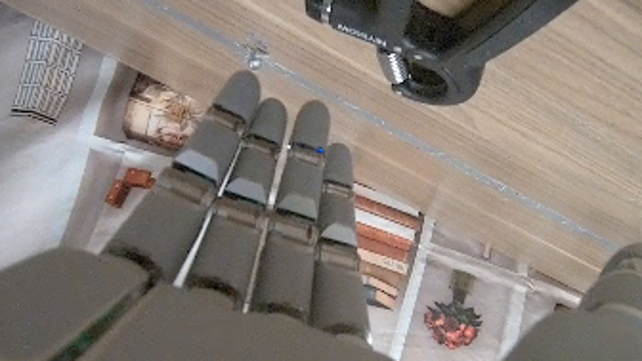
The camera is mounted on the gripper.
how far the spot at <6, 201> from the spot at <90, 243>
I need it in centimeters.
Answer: 11.9 cm
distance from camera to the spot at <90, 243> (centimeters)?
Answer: 59.3 cm
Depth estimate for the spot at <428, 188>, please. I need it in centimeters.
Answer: 52.1 cm
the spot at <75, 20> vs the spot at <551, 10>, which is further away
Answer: The spot at <75, 20>
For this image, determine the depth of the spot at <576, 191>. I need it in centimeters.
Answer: 34.2 cm
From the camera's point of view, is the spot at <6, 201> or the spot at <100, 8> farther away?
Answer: The spot at <6, 201>
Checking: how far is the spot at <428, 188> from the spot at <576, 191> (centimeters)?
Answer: 19.4 cm
